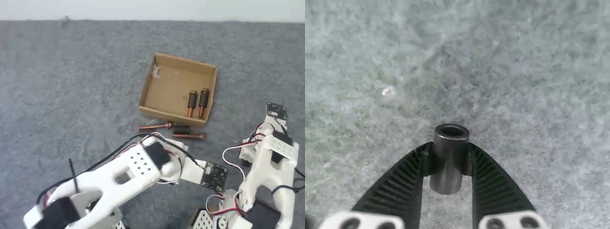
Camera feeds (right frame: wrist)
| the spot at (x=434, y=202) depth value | 14.6 centimeters. |
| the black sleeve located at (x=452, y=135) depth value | 10.8 centimeters. |
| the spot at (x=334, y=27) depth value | 11.3 centimeters. |
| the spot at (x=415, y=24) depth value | 11.1 centimeters. |
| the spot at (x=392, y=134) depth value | 13.0 centimeters. |
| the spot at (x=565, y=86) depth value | 12.1 centimeters. |
